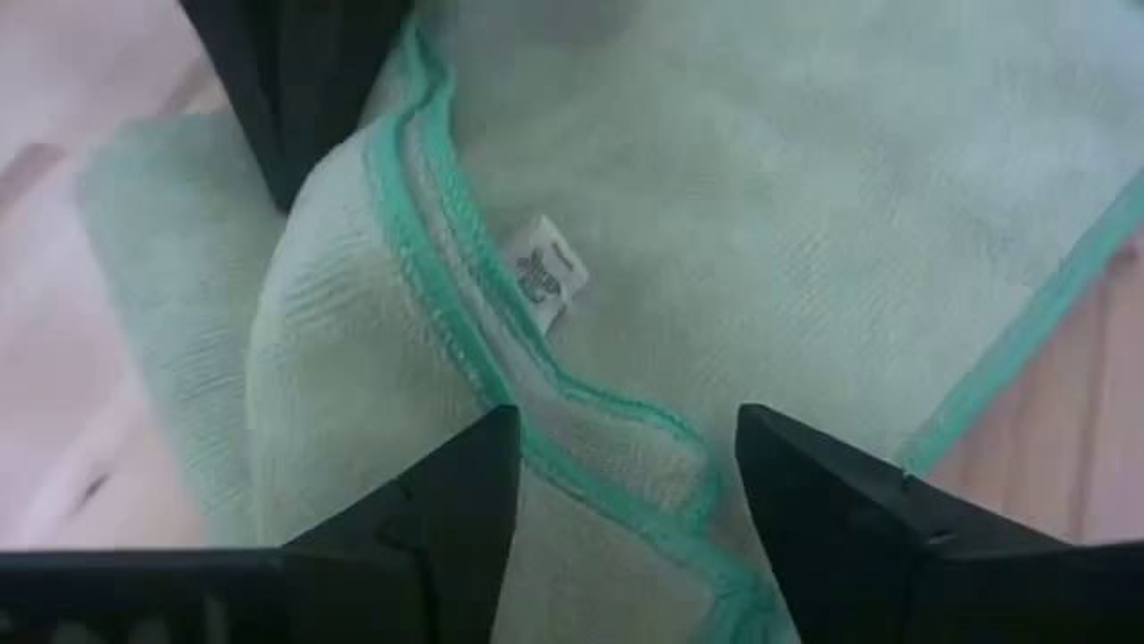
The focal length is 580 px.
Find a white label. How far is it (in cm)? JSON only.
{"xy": [540, 269], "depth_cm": 14.0}
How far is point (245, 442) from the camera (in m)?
0.14
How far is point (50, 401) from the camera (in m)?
0.15
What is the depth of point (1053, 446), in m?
0.12
